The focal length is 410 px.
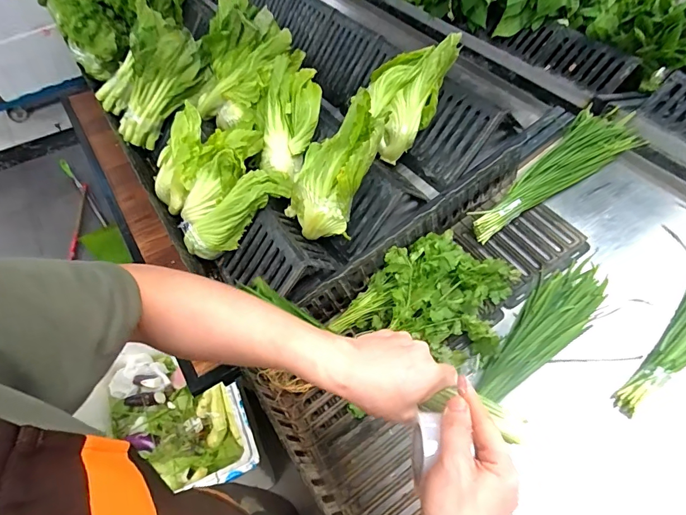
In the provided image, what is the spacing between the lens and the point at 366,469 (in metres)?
0.588

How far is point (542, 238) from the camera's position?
68.7cm

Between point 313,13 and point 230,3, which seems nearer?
point 230,3

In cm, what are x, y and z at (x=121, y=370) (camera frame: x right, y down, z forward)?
(-76.3, 39.0, 142.4)

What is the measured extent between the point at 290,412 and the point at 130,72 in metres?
0.895

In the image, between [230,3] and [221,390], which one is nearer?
[230,3]

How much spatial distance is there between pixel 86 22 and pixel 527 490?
4.804 ft

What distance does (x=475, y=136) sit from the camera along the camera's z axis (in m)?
0.747

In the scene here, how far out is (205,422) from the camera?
1.301 meters

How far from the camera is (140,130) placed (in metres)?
0.989

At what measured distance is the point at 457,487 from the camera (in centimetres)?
29.2

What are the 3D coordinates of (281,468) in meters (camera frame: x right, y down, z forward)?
(-0.192, 0.661, 1.293)

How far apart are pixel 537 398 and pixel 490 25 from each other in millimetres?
880

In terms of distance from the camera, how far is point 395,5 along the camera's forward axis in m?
1.152

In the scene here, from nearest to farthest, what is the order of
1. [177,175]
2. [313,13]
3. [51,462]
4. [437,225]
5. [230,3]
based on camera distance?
[51,462]
[437,225]
[177,175]
[230,3]
[313,13]

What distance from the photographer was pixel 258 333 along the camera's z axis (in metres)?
0.360

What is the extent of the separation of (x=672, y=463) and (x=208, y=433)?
46.42 inches

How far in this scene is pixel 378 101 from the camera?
31.30 inches

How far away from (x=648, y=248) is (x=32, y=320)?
30.30 inches

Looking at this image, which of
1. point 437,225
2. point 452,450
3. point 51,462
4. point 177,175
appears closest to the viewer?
point 51,462

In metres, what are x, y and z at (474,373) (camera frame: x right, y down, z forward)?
(0.194, 0.171, 0.607)

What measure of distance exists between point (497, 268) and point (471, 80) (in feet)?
1.572

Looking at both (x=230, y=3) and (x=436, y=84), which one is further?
(x=230, y=3)
